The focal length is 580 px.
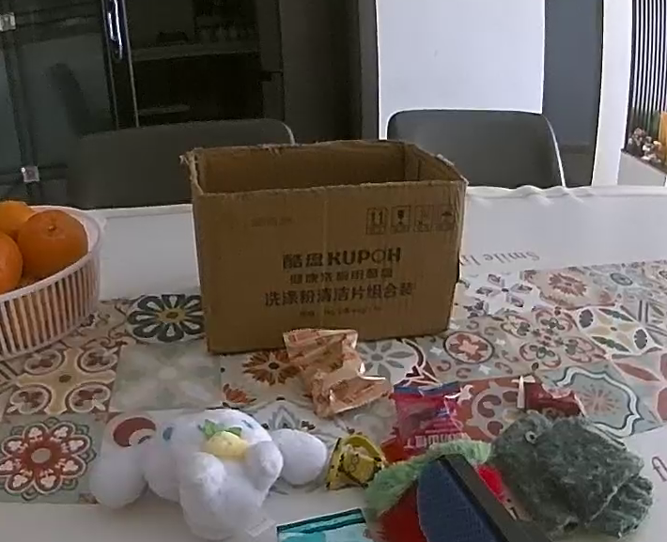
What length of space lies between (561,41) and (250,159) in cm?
333.3

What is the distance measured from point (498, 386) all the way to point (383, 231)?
164mm

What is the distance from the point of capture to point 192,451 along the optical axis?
315mm

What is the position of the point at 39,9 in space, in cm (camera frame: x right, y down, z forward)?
(-82.0, -79.7, 142.6)

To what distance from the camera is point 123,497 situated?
1.058 feet

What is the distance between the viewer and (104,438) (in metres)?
0.396

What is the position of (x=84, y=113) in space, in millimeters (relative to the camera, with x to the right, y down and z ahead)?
(-736, -492, 1593)

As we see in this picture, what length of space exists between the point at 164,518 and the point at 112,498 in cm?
3.7

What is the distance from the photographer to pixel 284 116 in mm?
1876

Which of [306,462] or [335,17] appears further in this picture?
[335,17]

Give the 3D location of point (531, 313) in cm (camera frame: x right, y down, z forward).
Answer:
(21.3, 4.2, 59.1)

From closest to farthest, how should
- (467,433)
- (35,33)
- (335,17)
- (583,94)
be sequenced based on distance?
1. (467,433)
2. (35,33)
3. (335,17)
4. (583,94)

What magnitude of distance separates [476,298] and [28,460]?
0.465 metres

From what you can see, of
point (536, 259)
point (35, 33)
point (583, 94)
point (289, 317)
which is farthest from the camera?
point (583, 94)

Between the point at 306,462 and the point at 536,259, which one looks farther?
the point at 536,259

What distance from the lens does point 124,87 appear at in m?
1.581

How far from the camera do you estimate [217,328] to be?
19.10 inches

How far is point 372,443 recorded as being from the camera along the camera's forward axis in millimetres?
392

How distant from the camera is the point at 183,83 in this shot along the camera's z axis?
5.759ft

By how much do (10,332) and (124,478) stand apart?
222 millimetres

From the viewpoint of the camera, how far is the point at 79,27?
4.858ft

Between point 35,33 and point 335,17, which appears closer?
point 35,33

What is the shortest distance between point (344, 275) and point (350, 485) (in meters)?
0.181
